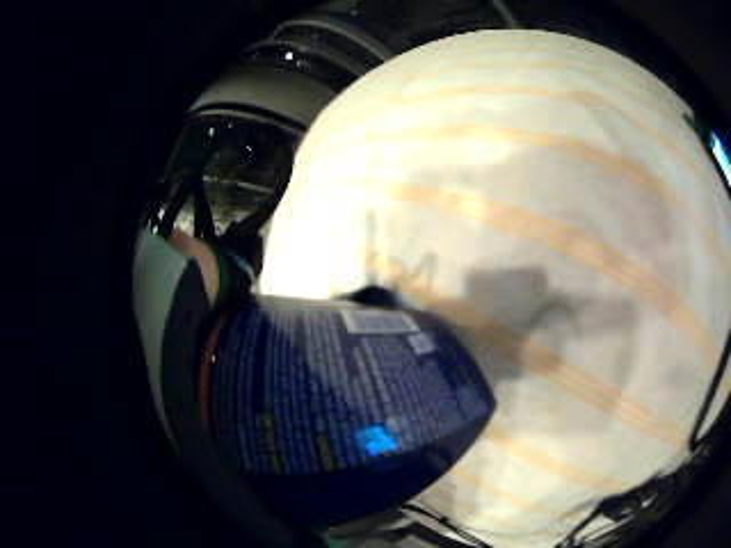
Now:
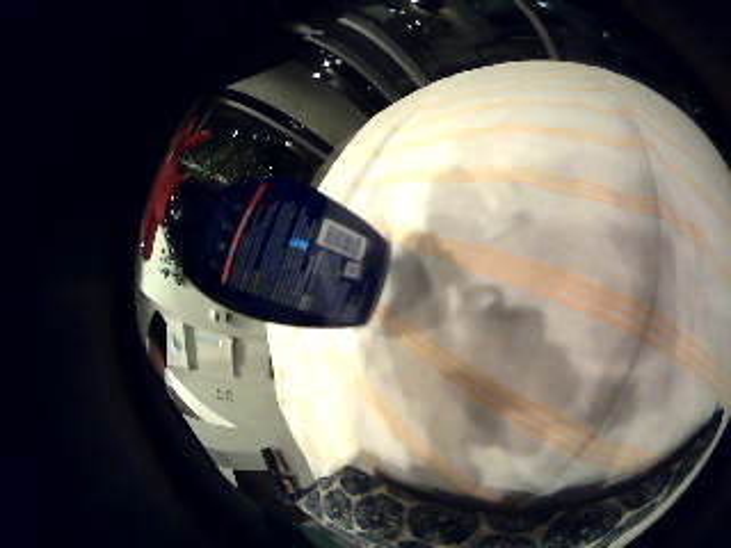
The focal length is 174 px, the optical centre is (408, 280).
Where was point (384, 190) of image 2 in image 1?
[294, 189]
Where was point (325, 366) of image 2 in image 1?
[277, 266]
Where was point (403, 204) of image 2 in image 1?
[295, 196]
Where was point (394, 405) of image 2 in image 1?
[287, 264]
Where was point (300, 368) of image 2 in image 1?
[271, 277]
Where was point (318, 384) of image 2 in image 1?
[276, 276]
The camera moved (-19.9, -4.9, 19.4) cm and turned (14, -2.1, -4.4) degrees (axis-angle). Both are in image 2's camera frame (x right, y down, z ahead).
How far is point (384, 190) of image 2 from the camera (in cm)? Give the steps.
Match in image 1: (294, 189)
Lens distortion: too large to triangulate
Estimated depth ≈ 15.3 cm
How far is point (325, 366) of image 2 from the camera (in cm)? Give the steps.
Match in image 1: (277, 266)
Lens distortion: too large to triangulate
Estimated depth ≈ 13.4 cm
